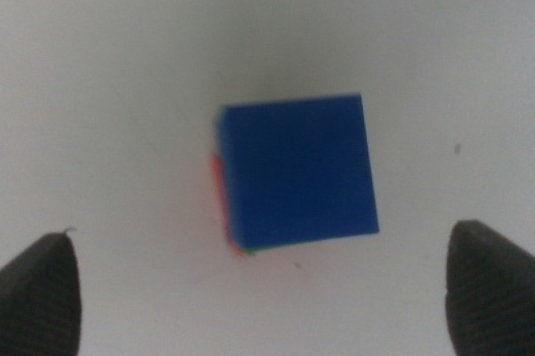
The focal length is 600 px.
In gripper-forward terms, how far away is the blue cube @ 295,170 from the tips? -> about 8.2 centimeters
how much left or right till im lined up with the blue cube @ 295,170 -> right: 1.3 centimeters
